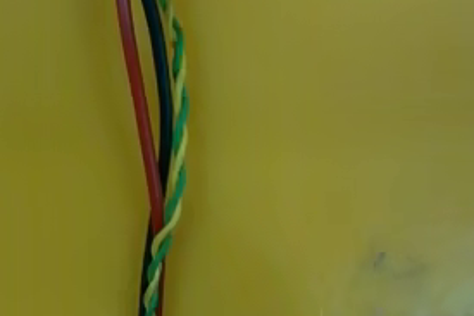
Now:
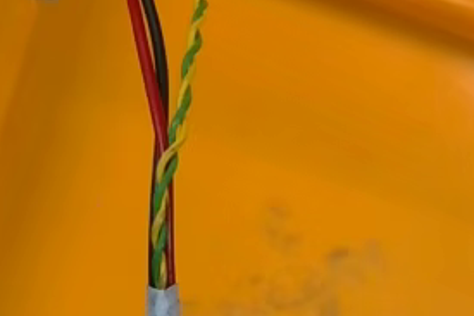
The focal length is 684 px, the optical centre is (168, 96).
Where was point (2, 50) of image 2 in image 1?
out of view
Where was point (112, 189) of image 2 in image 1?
out of view
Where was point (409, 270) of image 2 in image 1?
out of view
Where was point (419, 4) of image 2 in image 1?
out of view
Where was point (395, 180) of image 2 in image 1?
out of view
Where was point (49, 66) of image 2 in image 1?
out of view
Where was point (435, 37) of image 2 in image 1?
out of view
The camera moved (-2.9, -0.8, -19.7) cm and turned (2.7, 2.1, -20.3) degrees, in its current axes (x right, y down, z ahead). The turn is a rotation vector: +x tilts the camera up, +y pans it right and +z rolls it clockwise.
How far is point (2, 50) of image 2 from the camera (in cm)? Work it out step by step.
Same point in image 1: out of view, so can't triangulate
Depth by eye ≈ 27.6 cm
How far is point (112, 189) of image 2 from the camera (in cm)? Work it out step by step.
Same point in image 1: out of view, so can't triangulate
Depth by eye ≈ 30.5 cm
